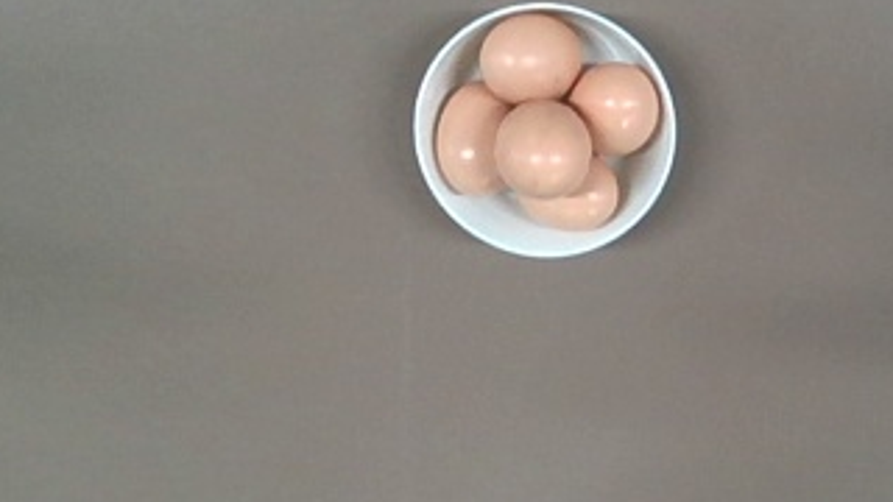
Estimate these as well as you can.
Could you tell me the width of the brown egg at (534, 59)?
~45mm
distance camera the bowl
~520mm
